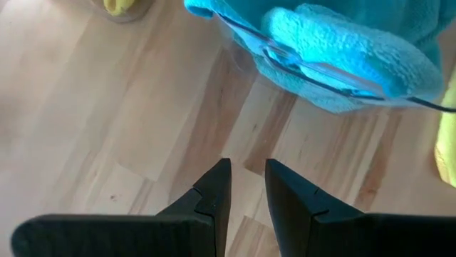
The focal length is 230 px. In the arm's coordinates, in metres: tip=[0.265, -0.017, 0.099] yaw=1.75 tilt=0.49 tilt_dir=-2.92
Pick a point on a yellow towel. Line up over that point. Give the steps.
Yellow towel: pixel (442, 154)
Spot straight below the gripper: (243, 167)
Offset right in the image ≈ 0.179 m
Offset up in the image ≈ 0.010 m
Image right, in the arm's axes = (cos(yaw), sin(yaw)) = (cos(1.75), sin(1.75)) = (-0.178, 0.984)
Image up, in the arm's axes = (-sin(yaw), cos(yaw)) = (-0.984, -0.178)
Move = offset right × image right + offset up × image up = 0.179 × (-0.178, 0.984) + 0.010 × (-0.984, -0.178) = (-0.042, 0.174) m
Goal = tip + move = (0.265, -0.017) + (-0.042, 0.174) = (0.223, 0.157) m
Length of the move = √((-0.042)² + 0.174²) = 0.179 m
Already lined up (within 0.02 m)? 0.179 ≥ 0.02, so no
